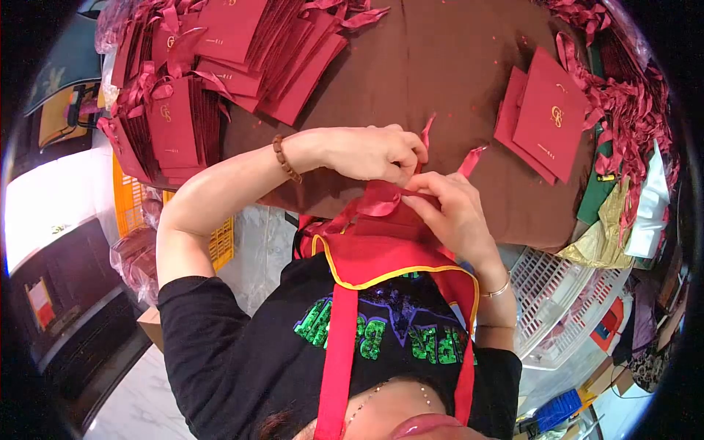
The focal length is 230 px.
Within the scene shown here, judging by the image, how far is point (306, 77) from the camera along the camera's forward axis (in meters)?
0.240

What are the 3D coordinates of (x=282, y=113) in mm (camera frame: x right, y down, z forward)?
(-92, -144, 261)

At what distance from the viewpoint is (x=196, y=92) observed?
0.216 m

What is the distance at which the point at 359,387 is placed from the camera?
0.154m

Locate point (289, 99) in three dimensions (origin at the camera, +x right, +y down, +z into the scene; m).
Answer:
(-0.082, -0.160, 0.254)

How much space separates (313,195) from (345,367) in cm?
23.0

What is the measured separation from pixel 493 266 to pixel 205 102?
0.442m

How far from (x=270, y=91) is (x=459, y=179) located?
255mm

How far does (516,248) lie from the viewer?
845mm

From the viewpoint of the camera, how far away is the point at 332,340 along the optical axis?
18.2 centimetres

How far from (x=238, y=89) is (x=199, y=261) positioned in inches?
8.15

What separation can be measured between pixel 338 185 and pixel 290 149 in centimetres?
12.8

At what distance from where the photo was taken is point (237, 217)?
0.962 meters

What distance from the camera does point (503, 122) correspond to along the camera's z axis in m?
0.231

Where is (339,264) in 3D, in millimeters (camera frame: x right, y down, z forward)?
(-14, 47, 251)

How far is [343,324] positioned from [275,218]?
0.819m

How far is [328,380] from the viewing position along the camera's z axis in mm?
153

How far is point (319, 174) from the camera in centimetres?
30.5
